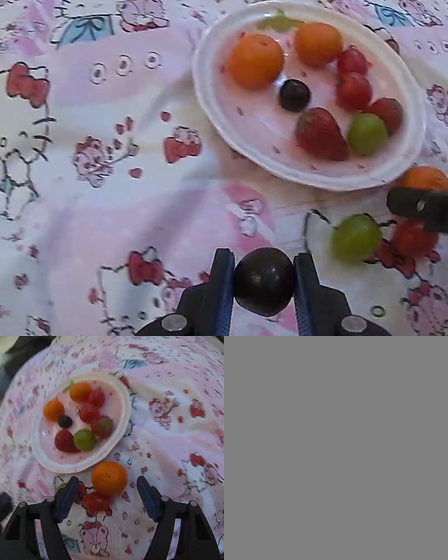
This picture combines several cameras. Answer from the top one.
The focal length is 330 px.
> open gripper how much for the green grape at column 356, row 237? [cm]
Approx. 3.7cm.
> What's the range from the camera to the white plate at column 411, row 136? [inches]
Approx. 9.8in.
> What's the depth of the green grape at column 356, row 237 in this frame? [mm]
Approx. 198mm.
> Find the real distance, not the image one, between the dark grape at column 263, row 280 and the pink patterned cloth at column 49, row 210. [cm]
Approx. 14.8cm.
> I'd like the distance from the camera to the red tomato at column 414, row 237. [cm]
Approx. 20.8cm.
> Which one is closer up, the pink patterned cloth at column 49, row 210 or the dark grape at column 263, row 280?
The dark grape.
